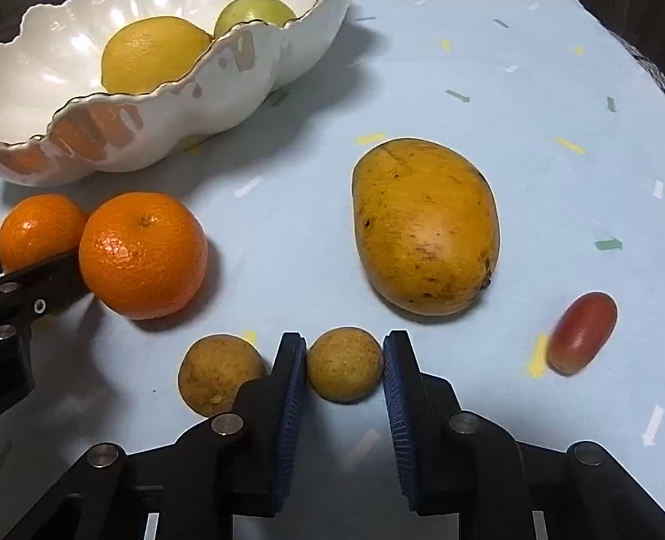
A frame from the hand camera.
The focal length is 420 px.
Which has more distance from the camera: point (x=294, y=307) or point (x=85, y=207)?
(A) point (x=85, y=207)
(B) point (x=294, y=307)
-> (A)
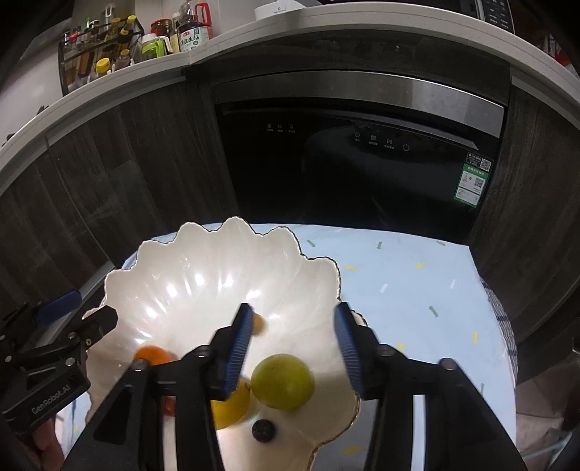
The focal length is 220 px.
Which has more distance from the camera: point (x=348, y=84) or point (x=411, y=170)?
(A) point (x=411, y=170)
(B) point (x=348, y=84)
-> (A)
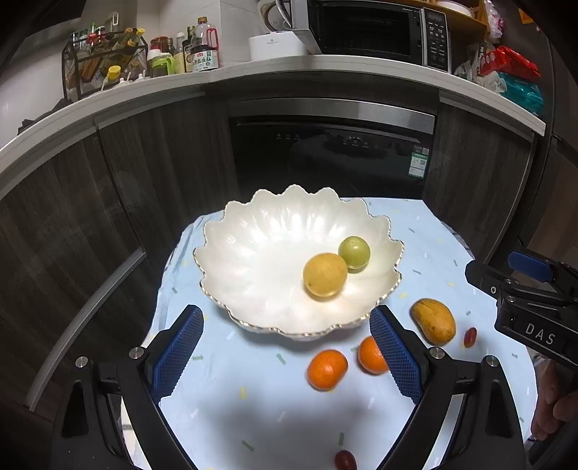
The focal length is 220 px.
Which has more distance from the camera: point (x=391, y=127) or point (x=408, y=275)?
(A) point (x=408, y=275)
(B) point (x=391, y=127)
-> (B)
